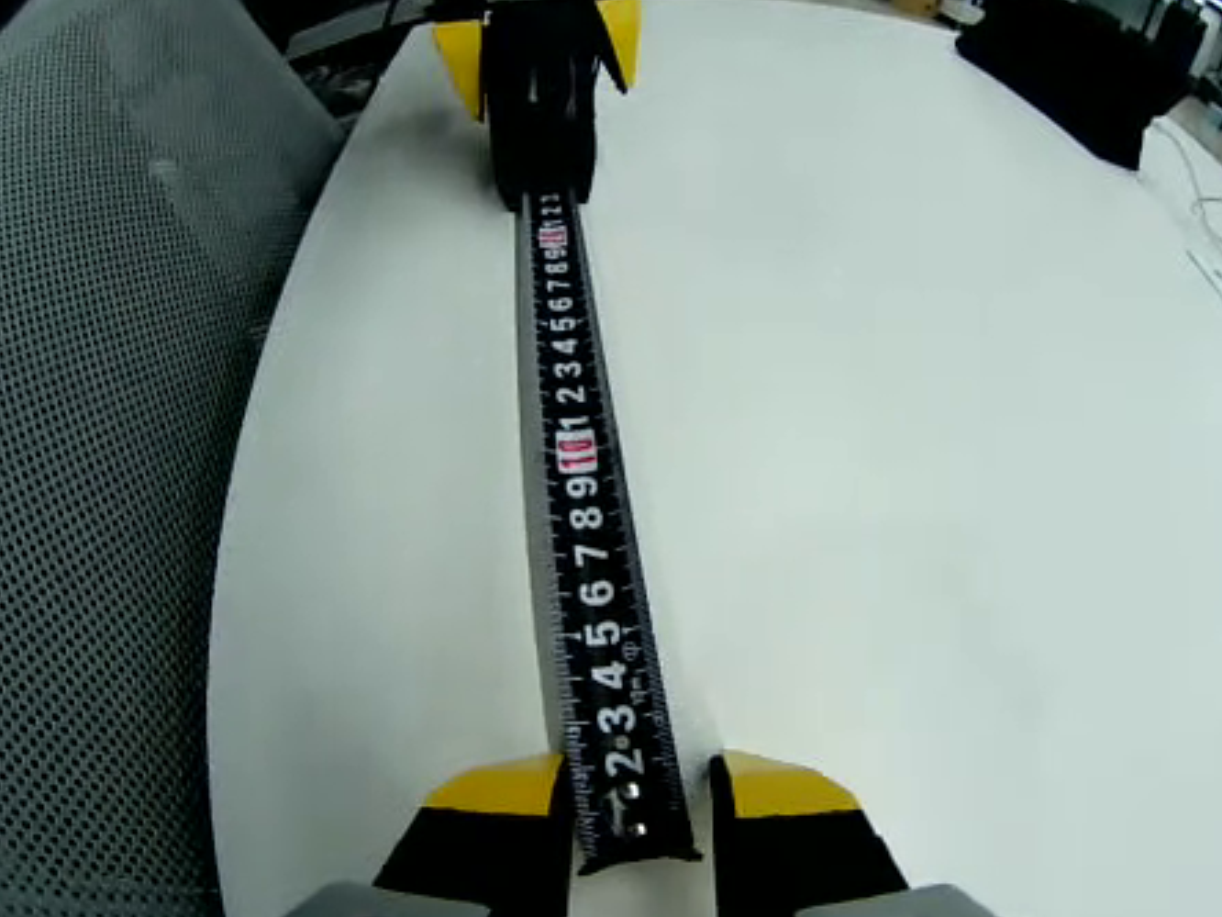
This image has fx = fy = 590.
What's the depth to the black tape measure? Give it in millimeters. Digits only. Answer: 135
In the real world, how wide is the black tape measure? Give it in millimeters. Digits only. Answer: 26
